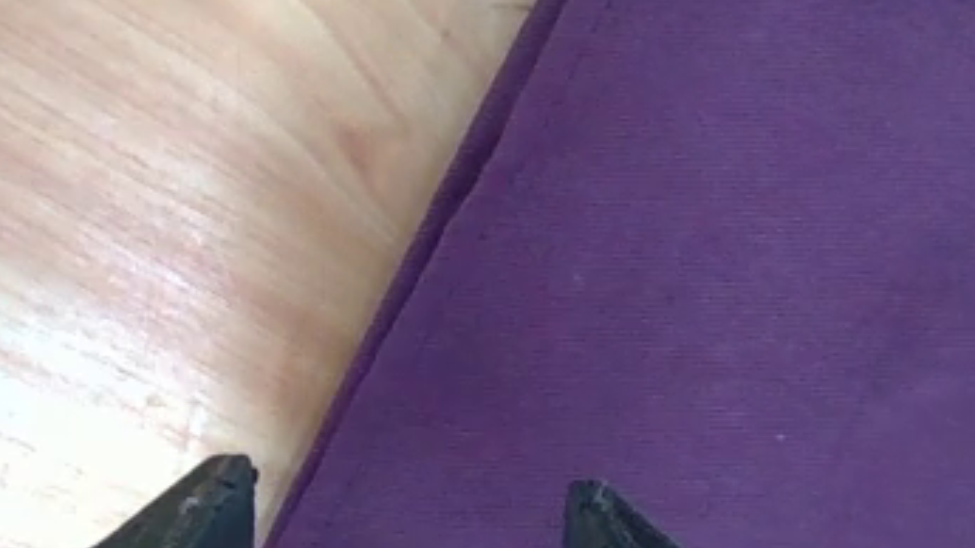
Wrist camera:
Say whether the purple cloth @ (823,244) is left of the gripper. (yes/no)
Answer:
no
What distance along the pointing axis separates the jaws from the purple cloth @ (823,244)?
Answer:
approx. 3.5 centimetres
